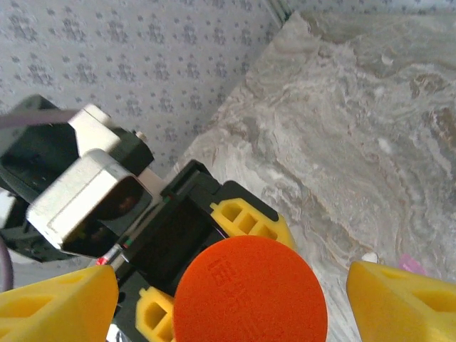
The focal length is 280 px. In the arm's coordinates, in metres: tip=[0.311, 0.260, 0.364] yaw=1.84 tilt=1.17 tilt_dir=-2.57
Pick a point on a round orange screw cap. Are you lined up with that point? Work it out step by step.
Round orange screw cap: pixel (249, 289)
Spot straight below the gripper: (232, 276)
Offset right in the image ≈ 0.008 m
Offset up in the image ≈ -0.005 m
Image right, in the arm's axes = (cos(yaw), sin(yaw)) = (cos(1.84), sin(1.84)) = (-0.266, 0.964)
Image up, in the arm's axes = (-sin(yaw), cos(yaw)) = (-0.964, -0.266)
Move = offset right * image right + offset up * image up = 0.008 * (-0.266, 0.964) + (-0.005) * (-0.964, -0.266) = (0.003, 0.009) m
Target = tip + move = (0.311, 0.260) + (0.003, 0.009) = (0.314, 0.269) m
Length of the move = sqrt(0.003^2 + 0.009^2) = 0.009 m
Lined up (within 0.02 m)? 0.009 < 0.02, so yes
